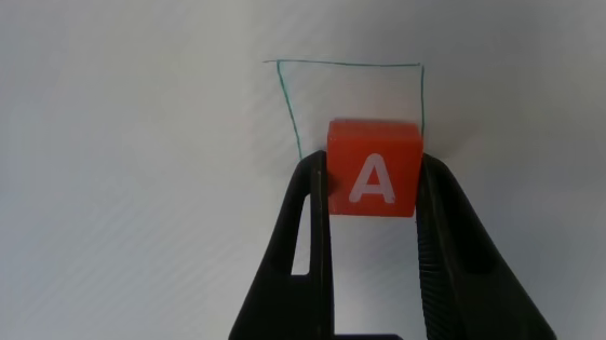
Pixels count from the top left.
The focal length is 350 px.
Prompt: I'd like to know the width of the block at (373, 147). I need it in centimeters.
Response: 2.9

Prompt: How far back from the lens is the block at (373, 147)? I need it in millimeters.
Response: 106

